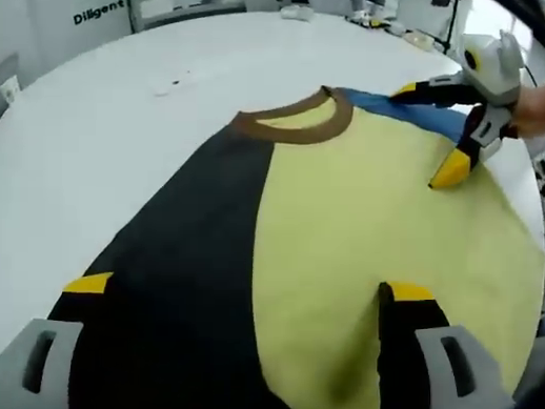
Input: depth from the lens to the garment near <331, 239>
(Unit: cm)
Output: approximately 13.5 centimetres
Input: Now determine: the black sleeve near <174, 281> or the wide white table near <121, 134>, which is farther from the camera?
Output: the wide white table
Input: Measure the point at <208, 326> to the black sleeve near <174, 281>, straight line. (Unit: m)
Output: approximately 0.031 metres
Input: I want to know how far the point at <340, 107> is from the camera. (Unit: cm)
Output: approximately 22.1 centimetres
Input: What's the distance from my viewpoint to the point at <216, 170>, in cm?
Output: approximately 15.5 centimetres
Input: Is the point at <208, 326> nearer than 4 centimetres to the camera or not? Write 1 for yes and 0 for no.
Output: 0
